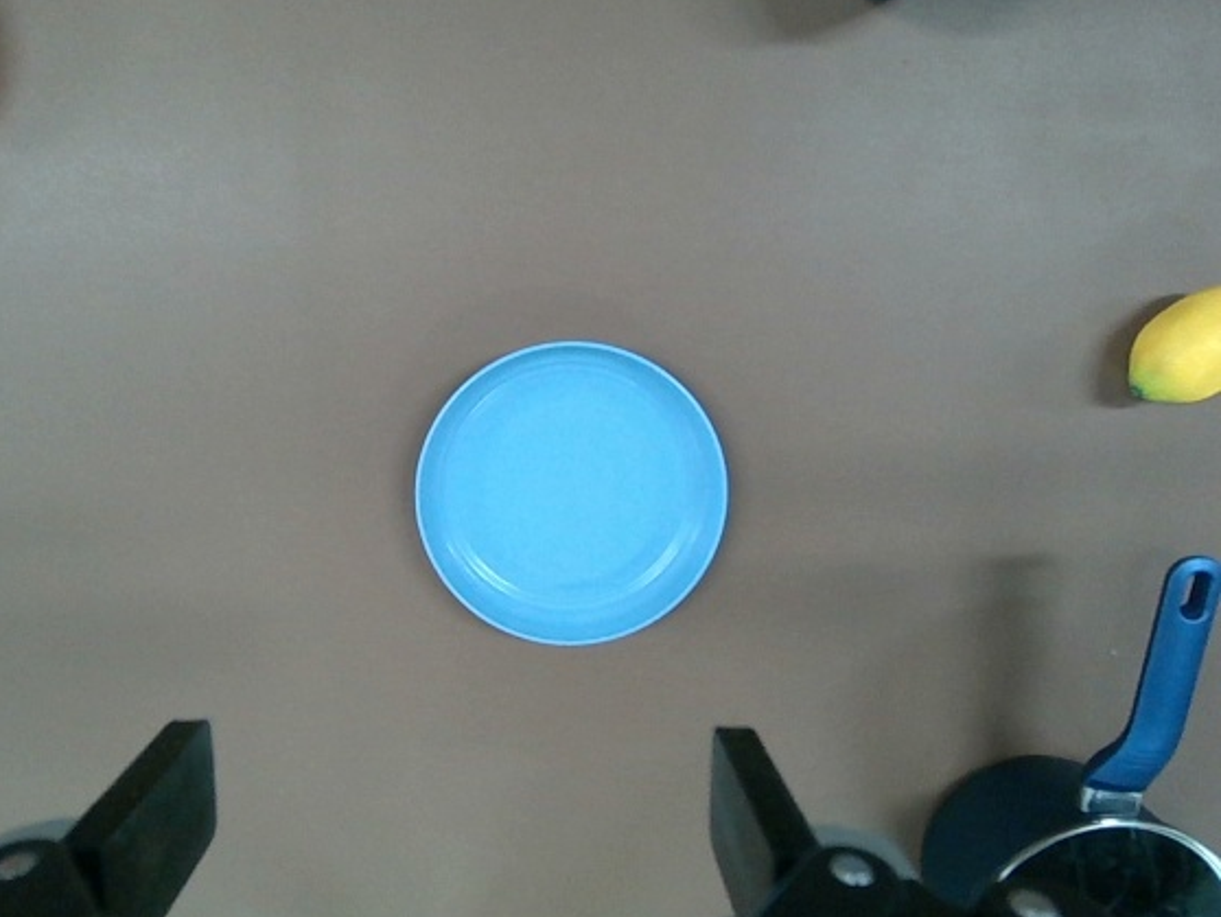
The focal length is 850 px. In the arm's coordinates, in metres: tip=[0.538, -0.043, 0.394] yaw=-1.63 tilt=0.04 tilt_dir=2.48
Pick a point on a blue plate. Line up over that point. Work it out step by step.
Blue plate: pixel (572, 495)
Spot straight below the gripper: (517, 441)
Gap right in the picture ≈ 0.035 m
Gap up in the picture ≈ -0.036 m
Picture right, in the arm's axes = (cos(yaw), sin(yaw)) = (cos(-1.63), sin(-1.63)) = (-0.059, -0.998)
Picture up, in the arm's axes = (-sin(yaw), cos(yaw)) = (0.998, -0.059)
Move = gap right * picture right + gap up * picture up = 0.035 * (-0.059, -0.998) + (-0.036) * (0.998, -0.059) = (-0.038, -0.033) m
Target = tip + move = (0.538, -0.043) + (-0.038, -0.033) = (0.500, -0.076) m
Distance to move = sqrt((-0.038)^2 + (-0.033)^2) = 0.050 m
Lined up to begin with (within 0.02 m)? 0.050 >= 0.02, so no
